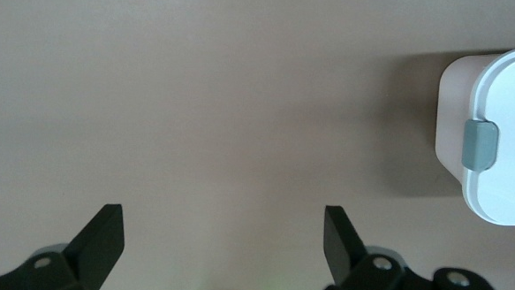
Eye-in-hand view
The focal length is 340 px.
From where this photo was taken, how far away is the lid (cm)? Return JSON. Answer: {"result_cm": 41.9}
Give the lateral move that would center the gripper on the lid. (in cm) Return JSON. Positive means left. Answer: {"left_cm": -31.8}
